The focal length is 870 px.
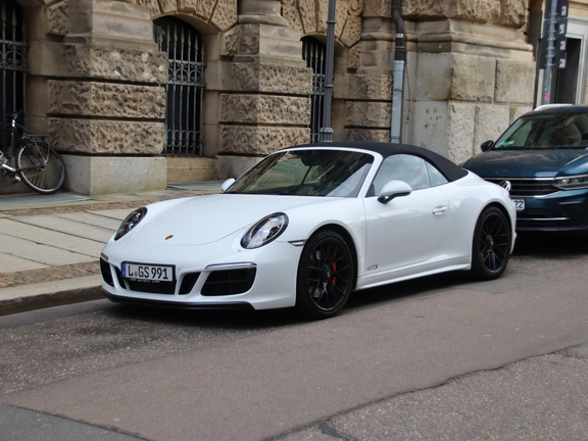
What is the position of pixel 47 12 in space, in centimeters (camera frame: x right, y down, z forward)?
(-345, -291, 1225)

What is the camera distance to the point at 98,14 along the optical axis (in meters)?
12.1

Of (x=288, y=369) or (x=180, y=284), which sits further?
(x=180, y=284)

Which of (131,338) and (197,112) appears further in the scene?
(197,112)

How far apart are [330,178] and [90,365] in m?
2.75

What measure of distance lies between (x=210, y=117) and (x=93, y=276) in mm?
8129

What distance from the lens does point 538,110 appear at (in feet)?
38.9

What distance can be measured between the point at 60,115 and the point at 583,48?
14627 millimetres

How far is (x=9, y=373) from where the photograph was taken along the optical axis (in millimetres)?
5006

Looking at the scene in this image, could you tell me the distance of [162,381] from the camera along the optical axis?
4830 millimetres

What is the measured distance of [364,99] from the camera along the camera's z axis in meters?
17.8

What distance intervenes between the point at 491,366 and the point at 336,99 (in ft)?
43.6

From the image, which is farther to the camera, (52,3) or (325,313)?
(52,3)

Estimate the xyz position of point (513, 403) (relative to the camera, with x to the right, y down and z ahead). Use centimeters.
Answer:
(115, 96, 455)

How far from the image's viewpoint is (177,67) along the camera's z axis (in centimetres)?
1468

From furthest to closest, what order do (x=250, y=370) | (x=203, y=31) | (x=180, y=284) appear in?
1. (x=203, y=31)
2. (x=180, y=284)
3. (x=250, y=370)

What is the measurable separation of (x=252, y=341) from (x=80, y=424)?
5.74 feet

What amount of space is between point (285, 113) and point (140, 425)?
11.3 metres

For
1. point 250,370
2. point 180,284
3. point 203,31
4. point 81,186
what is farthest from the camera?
point 203,31

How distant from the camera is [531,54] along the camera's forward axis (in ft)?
62.8

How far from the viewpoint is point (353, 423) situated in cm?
420

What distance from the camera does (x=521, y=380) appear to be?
4974mm

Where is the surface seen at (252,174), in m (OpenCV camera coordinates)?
(-0.36, -0.41, 7.70)
